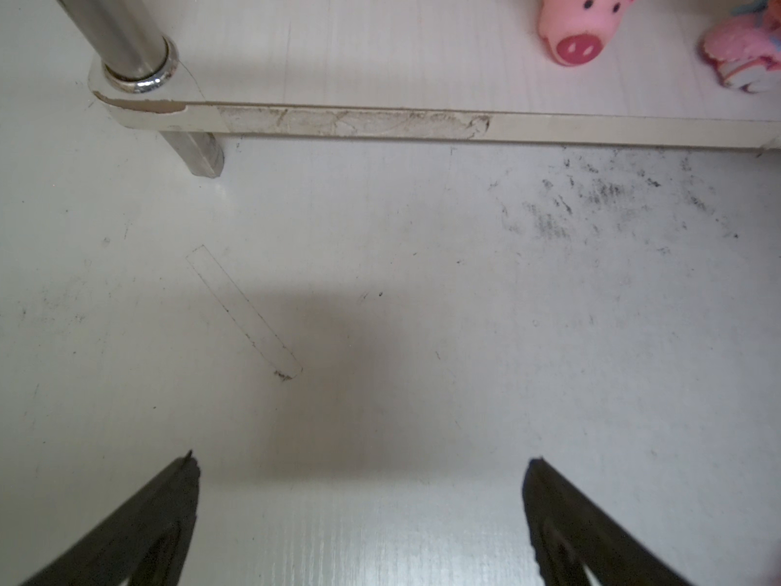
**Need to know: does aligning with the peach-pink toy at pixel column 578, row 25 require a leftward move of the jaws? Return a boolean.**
false

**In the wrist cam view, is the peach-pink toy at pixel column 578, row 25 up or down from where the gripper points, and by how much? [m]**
up by 0.118

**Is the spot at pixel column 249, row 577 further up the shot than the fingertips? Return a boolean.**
false

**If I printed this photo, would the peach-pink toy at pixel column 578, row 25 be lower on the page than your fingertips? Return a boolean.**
false

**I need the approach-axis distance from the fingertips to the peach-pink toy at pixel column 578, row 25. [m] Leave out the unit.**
0.100

